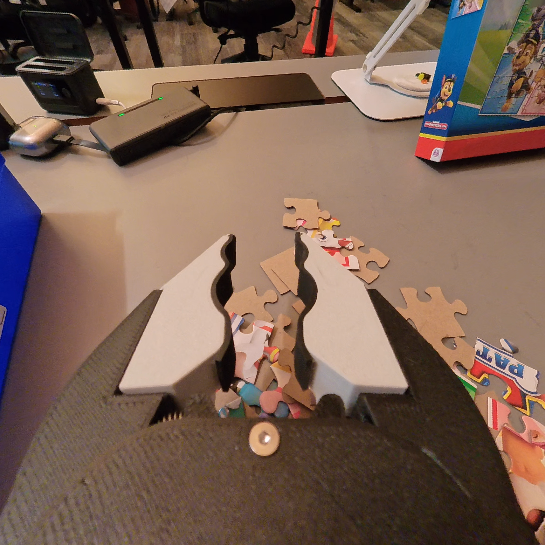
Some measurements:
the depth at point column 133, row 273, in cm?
Roughly 20.5 centimeters

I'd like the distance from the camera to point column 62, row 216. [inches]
Roughly 9.3 inches

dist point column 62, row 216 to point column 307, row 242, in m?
Roughly 0.246 meters

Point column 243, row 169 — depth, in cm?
Roughly 28.1 centimeters

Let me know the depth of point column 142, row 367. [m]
Roughly 0.068 meters

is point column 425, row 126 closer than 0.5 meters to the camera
Yes

